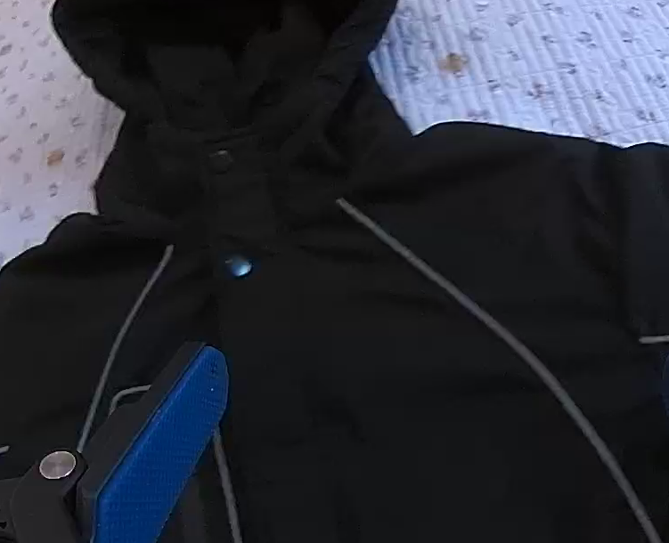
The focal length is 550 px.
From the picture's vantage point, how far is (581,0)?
0.37 m

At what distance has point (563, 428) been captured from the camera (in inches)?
9.80

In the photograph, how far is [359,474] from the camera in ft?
0.89

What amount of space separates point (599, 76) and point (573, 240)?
147 mm

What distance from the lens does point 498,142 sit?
309mm

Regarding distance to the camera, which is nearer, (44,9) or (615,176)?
(615,176)

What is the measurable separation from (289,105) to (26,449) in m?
0.28

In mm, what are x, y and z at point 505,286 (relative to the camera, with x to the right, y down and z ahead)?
(90, 9, 283)

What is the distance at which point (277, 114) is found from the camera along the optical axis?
340 millimetres

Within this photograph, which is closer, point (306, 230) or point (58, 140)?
point (306, 230)

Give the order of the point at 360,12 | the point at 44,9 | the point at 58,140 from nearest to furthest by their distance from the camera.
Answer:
the point at 360,12 < the point at 58,140 < the point at 44,9

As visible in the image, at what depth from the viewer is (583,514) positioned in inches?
9.16

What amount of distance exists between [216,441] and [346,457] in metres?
0.07

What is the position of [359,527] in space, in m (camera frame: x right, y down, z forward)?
(0.007, 0.130, 0.260)

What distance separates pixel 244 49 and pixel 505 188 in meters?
0.21

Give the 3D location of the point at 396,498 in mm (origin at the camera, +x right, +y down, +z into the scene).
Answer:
(27, 115, 262)

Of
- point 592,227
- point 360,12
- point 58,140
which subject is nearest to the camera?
point 592,227

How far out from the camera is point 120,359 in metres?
0.32

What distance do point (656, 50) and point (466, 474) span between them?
331 mm

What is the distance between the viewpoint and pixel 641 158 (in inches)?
11.39

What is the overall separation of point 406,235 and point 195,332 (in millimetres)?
134

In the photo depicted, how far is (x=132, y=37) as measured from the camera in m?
0.38
